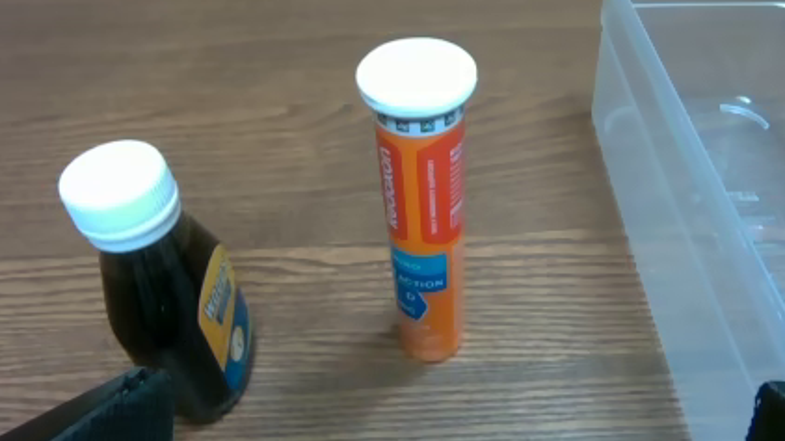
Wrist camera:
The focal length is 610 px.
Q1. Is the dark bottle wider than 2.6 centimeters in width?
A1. yes

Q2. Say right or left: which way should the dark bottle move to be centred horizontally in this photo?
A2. right

